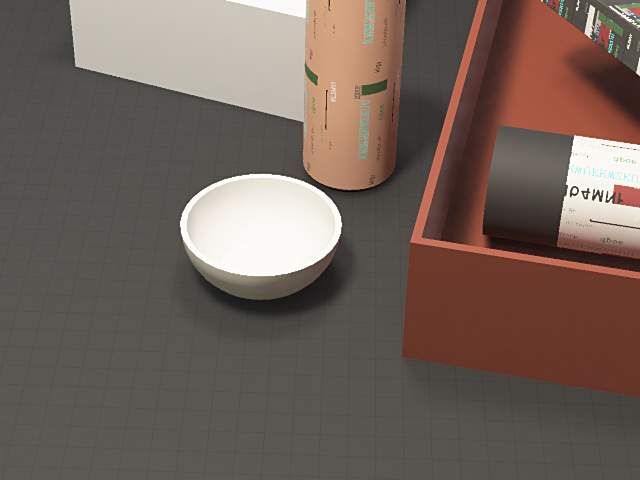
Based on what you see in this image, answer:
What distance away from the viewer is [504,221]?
0.83 metres

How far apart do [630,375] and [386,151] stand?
0.652 feet

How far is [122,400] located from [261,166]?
0.653ft

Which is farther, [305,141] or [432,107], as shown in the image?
[432,107]

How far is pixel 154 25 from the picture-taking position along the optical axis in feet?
3.08

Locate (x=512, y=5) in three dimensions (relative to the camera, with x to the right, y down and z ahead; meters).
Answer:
(0.128, -0.156, 1.045)

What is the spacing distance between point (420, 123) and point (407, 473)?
27.9 cm

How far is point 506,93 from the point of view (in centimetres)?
96.6

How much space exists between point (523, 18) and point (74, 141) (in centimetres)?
31.1

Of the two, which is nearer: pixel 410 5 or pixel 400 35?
pixel 400 35

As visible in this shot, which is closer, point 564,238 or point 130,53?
point 564,238

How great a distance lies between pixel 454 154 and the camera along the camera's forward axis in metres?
0.86

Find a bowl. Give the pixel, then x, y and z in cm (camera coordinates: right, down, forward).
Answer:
(261, 235), at (-3.2, -0.2, 85.2)

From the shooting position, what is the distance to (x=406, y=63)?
0.99 meters

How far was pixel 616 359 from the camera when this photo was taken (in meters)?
0.76

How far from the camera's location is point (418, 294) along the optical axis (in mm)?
762

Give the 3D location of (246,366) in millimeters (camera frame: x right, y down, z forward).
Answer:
(-37, 63, 783)

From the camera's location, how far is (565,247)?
83.9 centimetres
